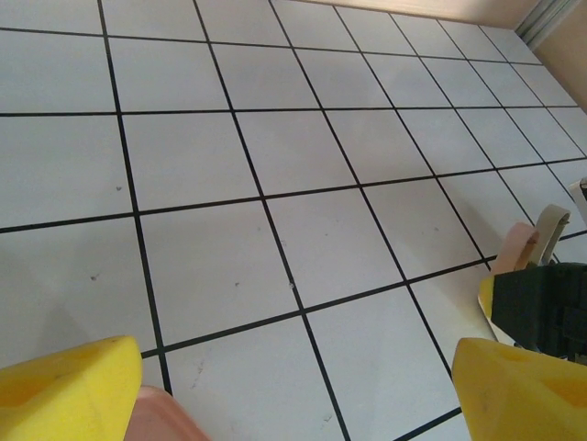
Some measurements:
Give the depth of the spot at 296,128 relative to the camera. [inches] Leave out the unit.
=> 14.2
Give the depth of the spot at 227,344 relative to the camera. [inches] Leave out the unit.
=> 9.4
Give the depth of the spot at 466,364 relative to the camera. [inches] Leave out the unit.
=> 3.4
Give the depth of the spot at 417,393 relative to the camera. [inches] Leave out the unit.
=> 10.3
Give the depth of the spot at 546,301 relative to the camera. [inches] Leave out the unit.
=> 9.5
Give the depth of the spot at 350,402 relative to the camera. [inches] Leave out the unit.
=> 9.6
